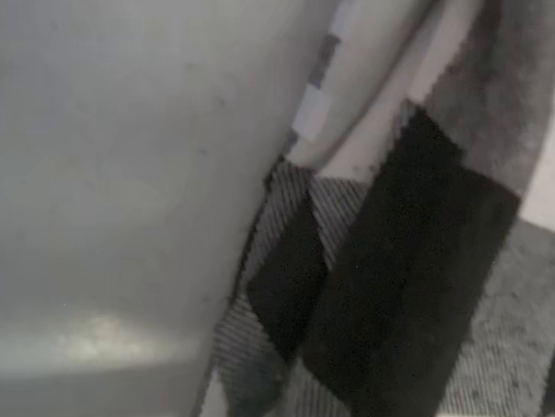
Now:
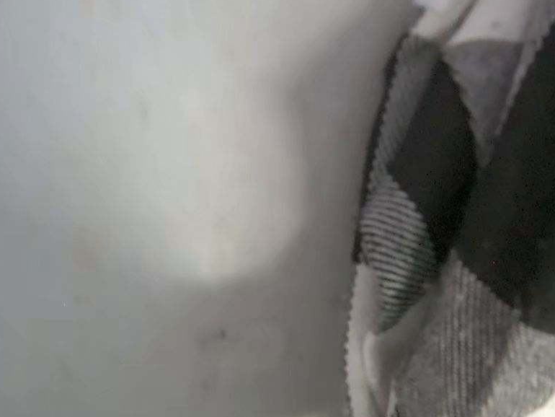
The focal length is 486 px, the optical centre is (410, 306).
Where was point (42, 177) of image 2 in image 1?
out of view
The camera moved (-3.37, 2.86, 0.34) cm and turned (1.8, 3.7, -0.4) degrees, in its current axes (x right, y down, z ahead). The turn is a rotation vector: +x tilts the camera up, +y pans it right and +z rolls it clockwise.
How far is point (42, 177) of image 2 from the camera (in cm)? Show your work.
In image 1: out of view, so can't triangulate
Depth by eye ≈ 6.1 cm
